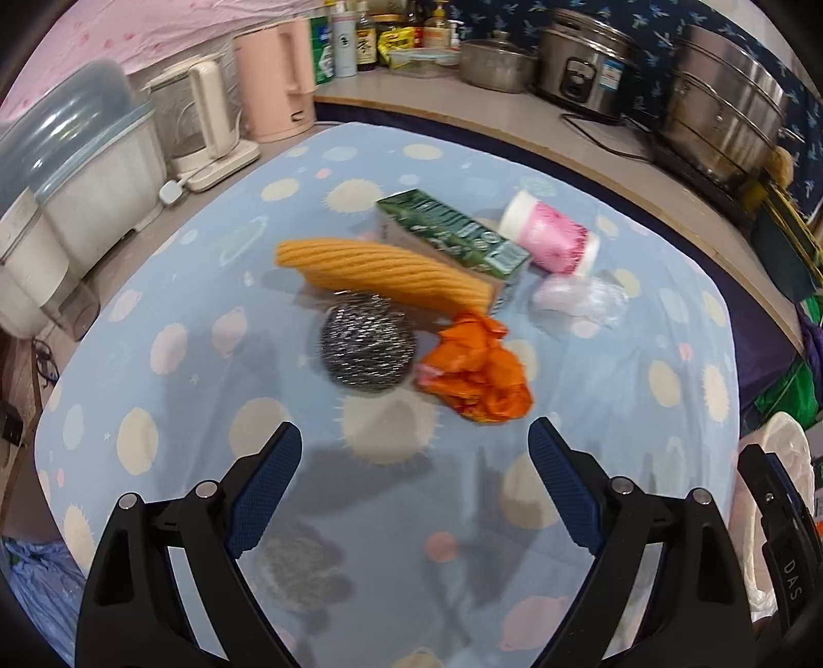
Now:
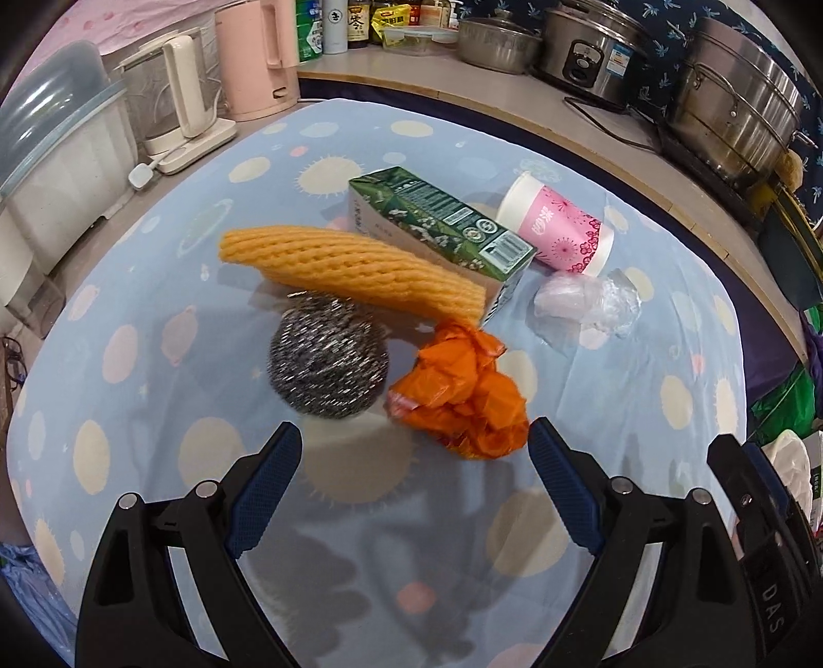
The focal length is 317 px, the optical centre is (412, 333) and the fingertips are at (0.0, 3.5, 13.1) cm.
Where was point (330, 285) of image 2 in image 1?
[371, 284]
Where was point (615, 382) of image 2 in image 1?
[606, 365]
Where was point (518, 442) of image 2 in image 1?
[523, 407]
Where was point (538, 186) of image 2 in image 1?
[533, 202]
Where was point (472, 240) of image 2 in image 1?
[480, 249]
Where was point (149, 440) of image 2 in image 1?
[200, 421]
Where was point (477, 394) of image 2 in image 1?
[487, 364]
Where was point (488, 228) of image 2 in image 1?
[492, 239]
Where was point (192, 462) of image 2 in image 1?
[242, 437]
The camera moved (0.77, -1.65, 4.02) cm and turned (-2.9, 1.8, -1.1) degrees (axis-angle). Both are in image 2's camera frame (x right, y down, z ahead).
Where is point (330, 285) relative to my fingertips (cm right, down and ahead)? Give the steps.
Same point in image 1: (371, 284)
Lens distortion: small
With the camera's turn undone = (371, 284) rotated by (2.9, -1.8, 1.1) degrees = (362, 266)
Shift in x = 362 - 330 = 32 px
Pixels from centre = 362 - 412 = -50 px
Depth = (focal length * move right - pixels from centre * move ahead) / shift = (317 * 0.77 - (-50) * 4.02) / 32 = (244.09 - (-201)) / 32 = 445.09 / 32 = 13.9 cm
Right of the camera = (x - centre x) * depth / focal length = (330 - 412) * 13.9 / 317 = -3.6 cm
Down from the camera = (y - centre y) * depth / focal length = (285 - 333) * 13.9 / 317 = -2.1 cm
Offset = (right, down, depth) - fingertips = (-3.6, -2.1, 13.9) - (0.0, 3.5, 13.1) = (-3.6, -5.6, 0.8) cm
Between the fingers? no
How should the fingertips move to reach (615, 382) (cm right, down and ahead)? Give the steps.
Same point in image 1: (606, 365)
Lens distortion: too large to triangulate
Estimated depth ~ 18.5 cm
Right of the camera ~ 14.0 cm
Down from the camera ~ 3.4 cm
Offset = (right, down, depth) - fingertips = (14.0, 3.4, 18.5) - (0.0, 3.5, 13.1) = (14.0, -0.1, 5.4) cm
Between the fingers? no
